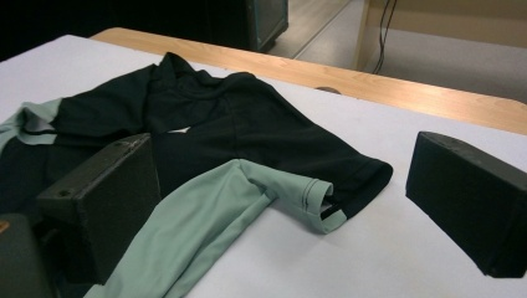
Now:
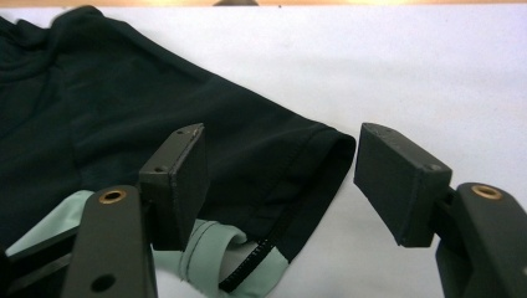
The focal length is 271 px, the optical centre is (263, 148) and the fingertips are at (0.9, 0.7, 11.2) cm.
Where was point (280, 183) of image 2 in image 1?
[349, 180]
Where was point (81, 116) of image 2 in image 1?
[240, 124]
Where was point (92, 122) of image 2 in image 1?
[246, 129]
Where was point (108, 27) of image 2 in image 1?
[262, 86]
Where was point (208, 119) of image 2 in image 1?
[311, 144]
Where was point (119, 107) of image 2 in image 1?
[260, 126]
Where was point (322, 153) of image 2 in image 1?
[375, 170]
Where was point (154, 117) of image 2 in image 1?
[281, 135]
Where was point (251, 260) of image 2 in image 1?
[327, 211]
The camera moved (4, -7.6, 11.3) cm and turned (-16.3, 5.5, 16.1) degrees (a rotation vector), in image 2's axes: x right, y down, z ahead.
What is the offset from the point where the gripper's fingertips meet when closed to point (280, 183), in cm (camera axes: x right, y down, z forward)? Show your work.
Same point in image 1: (349, 180)
Lens distortion: small
Corrected for the turn = (349, 180) rotated by (16.3, -5.5, -16.1) degrees = (317, 82)
Shift in y = 82 - 183 = -101 px
Pixels from centre = 82 - 148 = -66 px
Depth = (focal length * move down - pixels from centre * move ahead) / shift = (271 * (-7.6) - (-66) * 11.3) / (-101) = (-2059.6 - (-745.8)) / (-101) = -1313.8 / (-101) = 13.0 cm
Right of the camera = (x - centre x) * depth / focal length = (280 - 263) * 13.0 / 271 = 0.8 cm
Down from the camera = (y - centre y) * depth / focal length = (183 - 148) * 13.0 / 271 = 1.7 cm
Offset = (right, down, depth) - fingertips = (0.8, 1.7, 13.0) - (0.9, 0.7, 11.2) = (-0.1, 1.0, 1.8) cm
Would closing now pinch that exact spot? maybe
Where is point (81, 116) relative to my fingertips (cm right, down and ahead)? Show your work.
Same point in image 1: (240, 124)
Lens distortion: small
Corrected for the turn = (240, 124) rotated by (16.3, -5.5, -16.1) degrees = (194, 54)
Shift in x = 194 - 81 = 113 px
Pixels from centre = 194 - 263 = -69 px
Depth = (focal length * move right - pixels from centre * move ahead) / shift = (271 * 4 - (-69) * 11.3) / 113 = (1084 - (-779.7)) / 113 = 1863.7 / 113 = 16.5 cm
Right of the camera = (x - centre x) * depth / focal length = (81 - 263) * 16.5 / 271 = -11.1 cm
Down from the camera = (y - centre y) * depth / focal length = (116 - 148) * 16.5 / 271 = -1.9 cm
Offset = (right, down, depth) - fingertips = (-11.1, -1.9, 16.5) - (0.9, 0.7, 11.2) = (-12.0, -2.6, 5.3) cm
Would closing now pinch that exact spot? no
